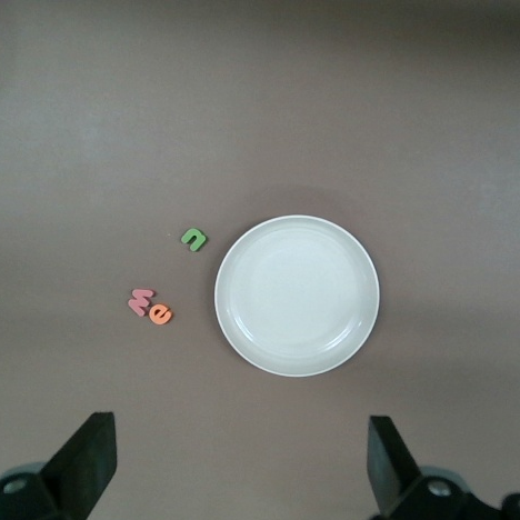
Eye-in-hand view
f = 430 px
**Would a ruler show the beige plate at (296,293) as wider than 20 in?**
no

